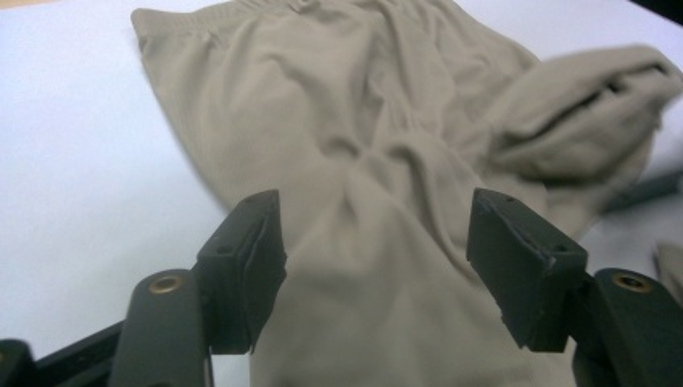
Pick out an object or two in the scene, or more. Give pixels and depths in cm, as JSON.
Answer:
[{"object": "trousers", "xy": [363, 162], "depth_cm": 20.9}]

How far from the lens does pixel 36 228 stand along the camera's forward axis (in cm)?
16.3

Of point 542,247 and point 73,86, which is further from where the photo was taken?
point 73,86

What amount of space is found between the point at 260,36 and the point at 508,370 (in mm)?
270

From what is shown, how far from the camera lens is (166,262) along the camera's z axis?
0.532 ft

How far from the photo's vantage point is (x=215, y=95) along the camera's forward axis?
226 millimetres

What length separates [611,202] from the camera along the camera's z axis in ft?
0.720

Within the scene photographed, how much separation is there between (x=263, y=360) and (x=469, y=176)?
5.97 inches

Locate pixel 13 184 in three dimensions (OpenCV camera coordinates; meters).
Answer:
(-0.165, -0.005, 0.174)

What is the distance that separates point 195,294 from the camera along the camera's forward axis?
6.4cm

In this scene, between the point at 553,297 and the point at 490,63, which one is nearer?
the point at 553,297

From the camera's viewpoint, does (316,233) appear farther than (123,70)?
No

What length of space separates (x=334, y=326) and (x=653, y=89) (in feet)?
0.717

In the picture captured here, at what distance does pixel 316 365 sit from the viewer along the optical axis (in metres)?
0.144

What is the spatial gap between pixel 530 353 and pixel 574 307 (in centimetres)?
11.5

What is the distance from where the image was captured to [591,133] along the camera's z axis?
19.7 centimetres

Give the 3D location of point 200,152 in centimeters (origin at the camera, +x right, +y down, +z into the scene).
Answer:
(-8.1, -2.4, 20.0)

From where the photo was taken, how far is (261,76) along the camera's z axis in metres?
0.242
